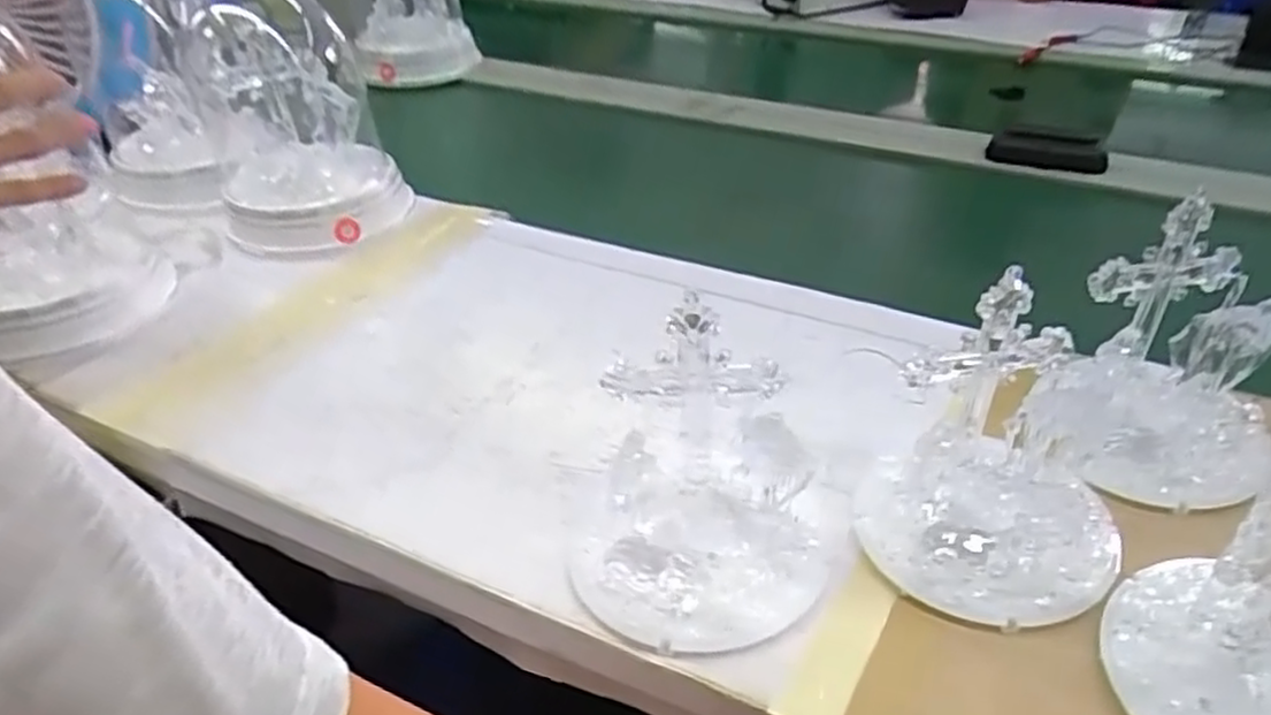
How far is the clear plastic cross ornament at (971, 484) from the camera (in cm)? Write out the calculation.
Endpoints: (1010, 267), (1010, 629)
Physical span ≈ 16.9 cm
Span in the image = 629 - 267 = 362 px
Focal length ≈ 820 px
Depth = focal length · physical span / span in the image = 820 · 16.9 / 362 = 38.3 cm
